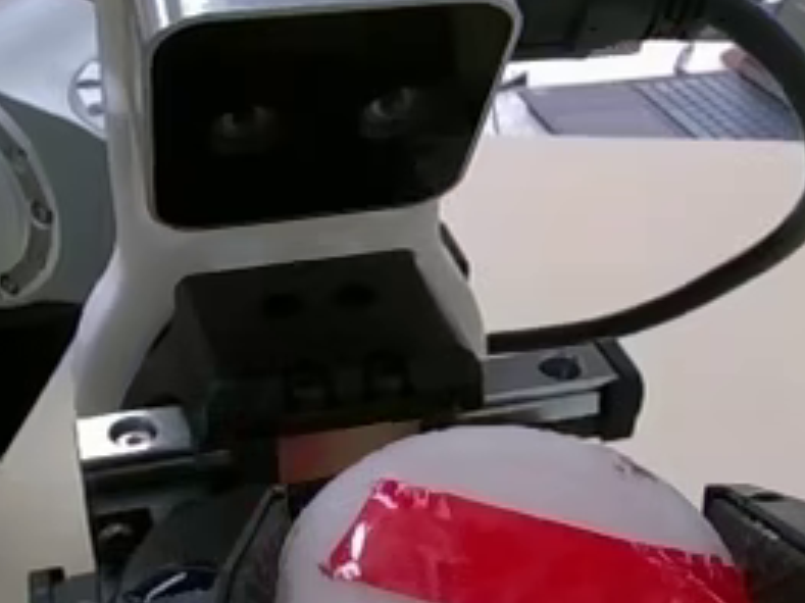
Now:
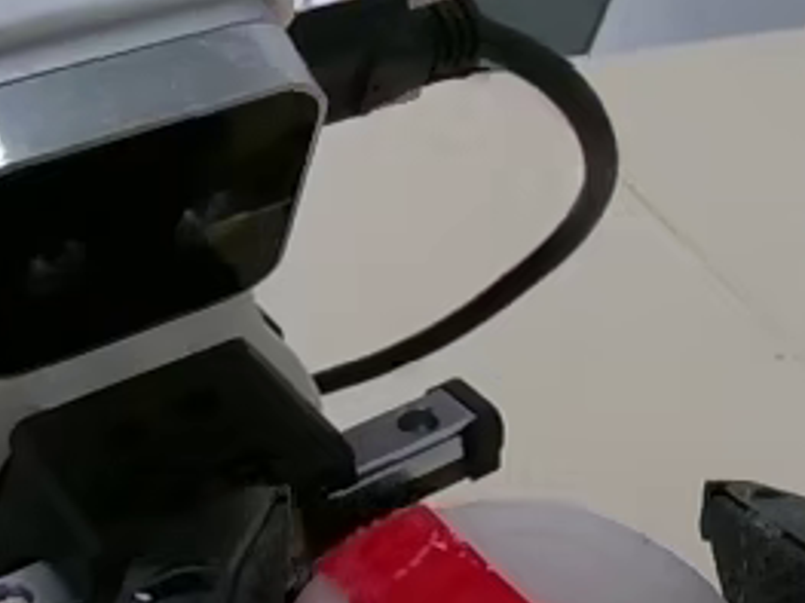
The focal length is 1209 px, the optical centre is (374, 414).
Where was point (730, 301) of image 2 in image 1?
out of view
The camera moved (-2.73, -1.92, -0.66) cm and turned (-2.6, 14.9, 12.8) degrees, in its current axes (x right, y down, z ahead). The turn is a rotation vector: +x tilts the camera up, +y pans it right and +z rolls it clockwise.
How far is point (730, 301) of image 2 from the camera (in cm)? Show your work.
In image 1: out of view, so can't triangulate
Depth by eye ≈ 50.8 cm
